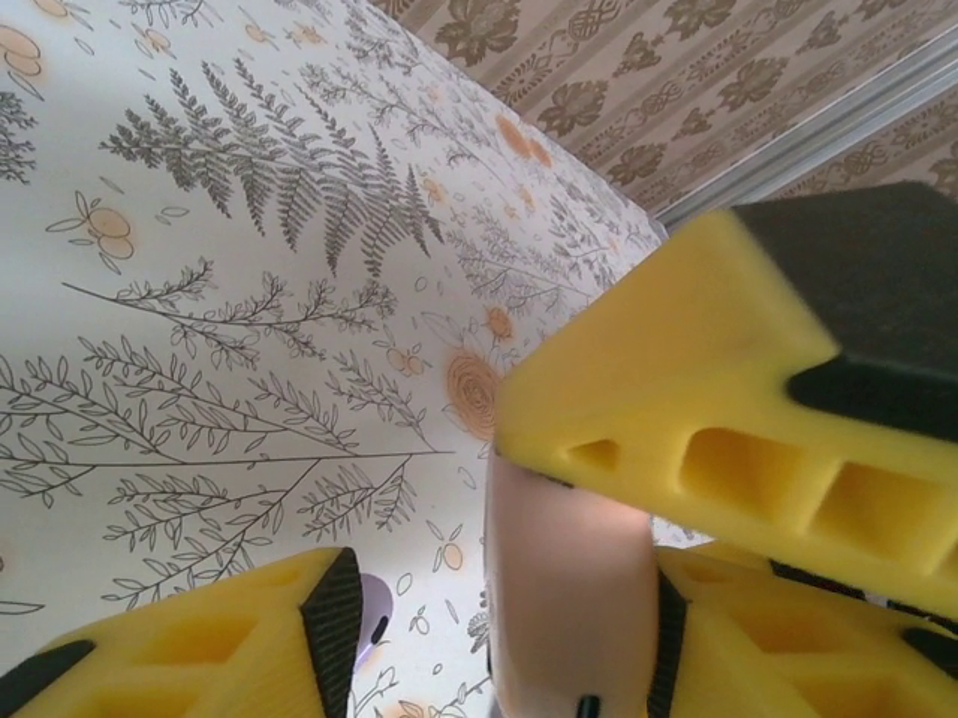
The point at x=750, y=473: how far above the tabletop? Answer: 129 millimetres
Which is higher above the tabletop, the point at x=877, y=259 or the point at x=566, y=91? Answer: The point at x=877, y=259
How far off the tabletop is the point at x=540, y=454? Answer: 111 millimetres
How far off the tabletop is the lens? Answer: 147 millimetres
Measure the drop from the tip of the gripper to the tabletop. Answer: 84 millimetres
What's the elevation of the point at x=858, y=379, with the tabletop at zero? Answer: 144 millimetres
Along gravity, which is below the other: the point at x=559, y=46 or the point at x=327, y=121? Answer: The point at x=327, y=121
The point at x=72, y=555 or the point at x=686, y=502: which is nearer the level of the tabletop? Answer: The point at x=72, y=555
